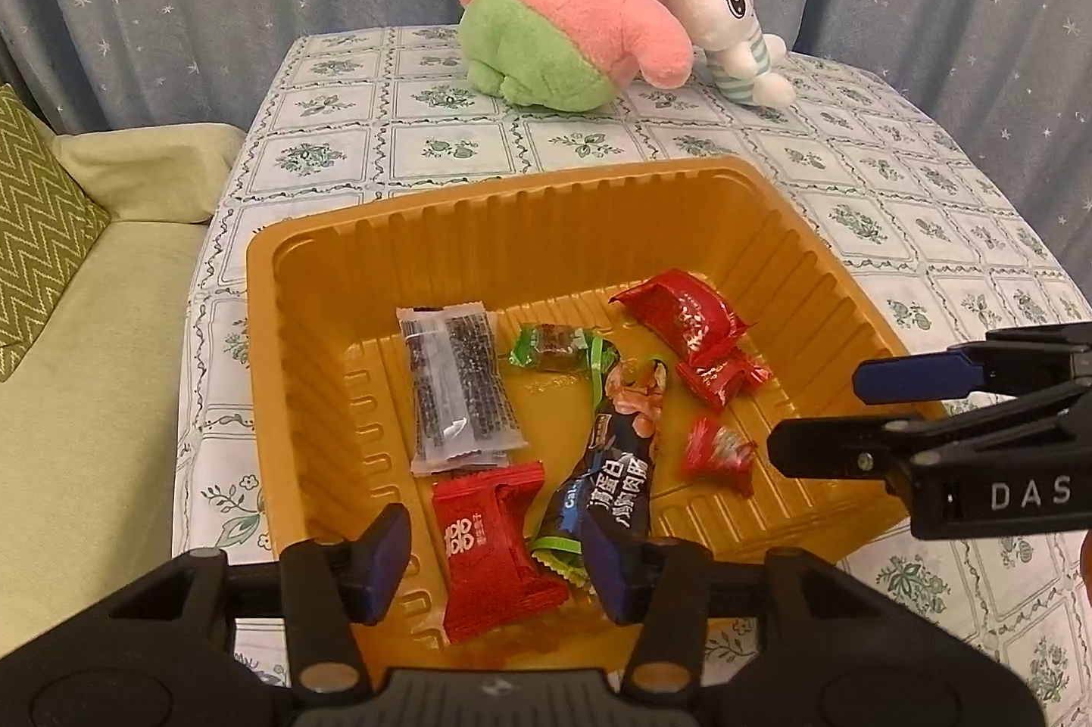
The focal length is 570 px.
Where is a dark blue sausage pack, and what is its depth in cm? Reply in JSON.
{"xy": [618, 461], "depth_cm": 22.1}
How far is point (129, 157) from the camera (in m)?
0.739
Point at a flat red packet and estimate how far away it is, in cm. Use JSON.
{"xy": [489, 551], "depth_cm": 19.6}
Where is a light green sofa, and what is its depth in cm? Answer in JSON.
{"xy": [20, 430], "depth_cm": 59.5}
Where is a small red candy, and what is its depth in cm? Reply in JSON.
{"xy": [720, 453], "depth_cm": 23.4}
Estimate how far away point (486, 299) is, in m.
0.289
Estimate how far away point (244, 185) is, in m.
0.351
